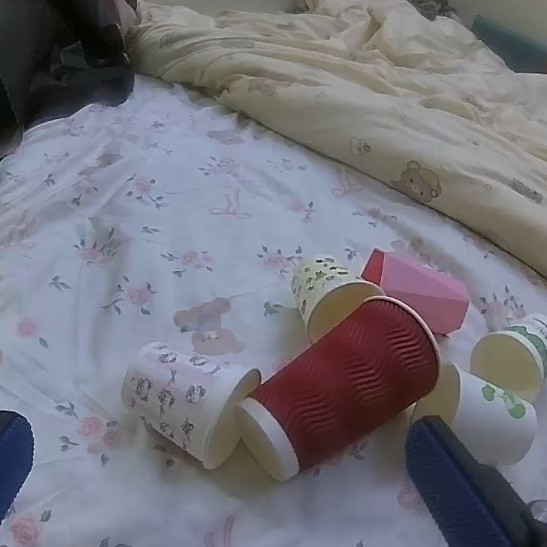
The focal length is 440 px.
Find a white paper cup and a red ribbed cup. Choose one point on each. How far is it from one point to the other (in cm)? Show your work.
White paper cup: pixel (185, 395), depth ≈ 25.1 cm
Red ribbed cup: pixel (376, 362), depth ≈ 25.9 cm
Gap across the image ≈ 11.8 cm
Depth gap = 25.9 − 25.1 = 0.8 cm
Total distance = √(gap across the image² + depth gap²) = √(11.8² + 0.8²) = 11.8 cm
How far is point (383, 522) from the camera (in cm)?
24.9
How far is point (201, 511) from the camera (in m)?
0.250
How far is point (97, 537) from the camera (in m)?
0.228
